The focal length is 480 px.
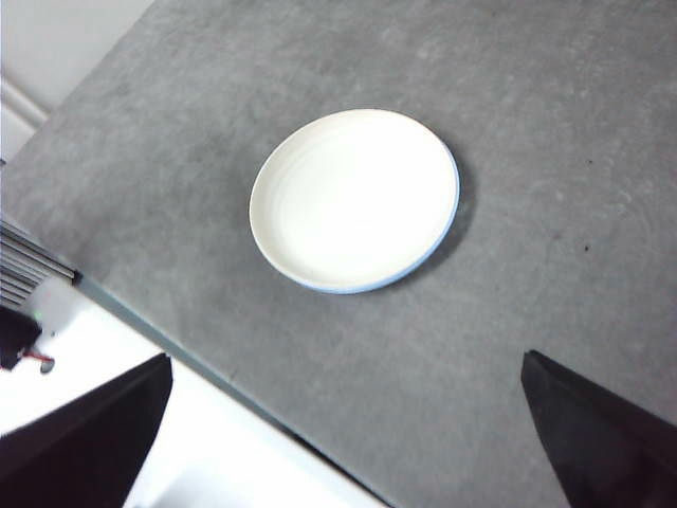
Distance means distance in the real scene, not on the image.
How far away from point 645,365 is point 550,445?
0.296 metres

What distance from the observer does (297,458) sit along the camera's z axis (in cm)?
39.3

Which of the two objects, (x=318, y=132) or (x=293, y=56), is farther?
(x=293, y=56)

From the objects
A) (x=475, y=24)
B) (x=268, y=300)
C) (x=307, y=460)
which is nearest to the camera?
(x=307, y=460)

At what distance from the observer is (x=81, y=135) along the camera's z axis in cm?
67.9

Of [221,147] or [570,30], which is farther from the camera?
[221,147]

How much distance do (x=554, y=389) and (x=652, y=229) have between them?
0.354 m

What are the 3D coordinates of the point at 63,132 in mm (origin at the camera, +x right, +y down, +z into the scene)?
(-412, -174, 697)

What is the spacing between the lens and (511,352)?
379 millimetres

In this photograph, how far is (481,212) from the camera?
1.448 ft

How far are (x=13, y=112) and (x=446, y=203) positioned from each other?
48.80 inches

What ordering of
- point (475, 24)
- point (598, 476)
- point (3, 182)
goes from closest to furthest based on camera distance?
point (598, 476) → point (475, 24) → point (3, 182)

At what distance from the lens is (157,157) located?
61.2cm

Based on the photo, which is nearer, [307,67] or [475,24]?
[475,24]

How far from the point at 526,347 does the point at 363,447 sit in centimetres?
15.1

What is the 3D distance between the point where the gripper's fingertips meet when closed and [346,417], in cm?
29.3

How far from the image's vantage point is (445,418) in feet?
1.221

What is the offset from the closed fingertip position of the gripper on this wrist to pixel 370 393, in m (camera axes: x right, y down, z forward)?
(0.019, 0.088, 0.275)

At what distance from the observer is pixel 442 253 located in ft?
1.428

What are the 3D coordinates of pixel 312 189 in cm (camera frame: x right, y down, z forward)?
(-3.6, -6.6, 50.1)

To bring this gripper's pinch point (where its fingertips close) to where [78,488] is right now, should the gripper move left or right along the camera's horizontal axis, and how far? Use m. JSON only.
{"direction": "left", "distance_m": 0.050}

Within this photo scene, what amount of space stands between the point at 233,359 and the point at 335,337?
0.103 m

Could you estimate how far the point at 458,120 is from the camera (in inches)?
19.62

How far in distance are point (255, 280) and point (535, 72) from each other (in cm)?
36.0

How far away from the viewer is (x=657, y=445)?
7.8cm

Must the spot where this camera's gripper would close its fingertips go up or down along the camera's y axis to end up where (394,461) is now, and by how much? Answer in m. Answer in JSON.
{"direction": "down", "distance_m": 0.132}

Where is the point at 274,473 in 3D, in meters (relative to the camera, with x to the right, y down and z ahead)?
(-0.060, 0.182, 0.394)
